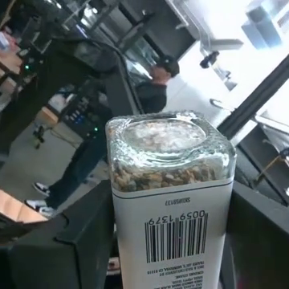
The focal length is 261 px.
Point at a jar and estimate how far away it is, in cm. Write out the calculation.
Position in the image: (170, 185)
Endpoints: (113, 200), (229, 200)
Size in the image = 229 - 113 = 116 px
Real size ≈ 4.0 cm
Distance = focal length * real size / size in the image = 261 * 4.0 / 116 = 9.0 cm
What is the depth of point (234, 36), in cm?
391.4
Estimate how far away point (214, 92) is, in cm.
484.6
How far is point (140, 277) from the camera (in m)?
0.10
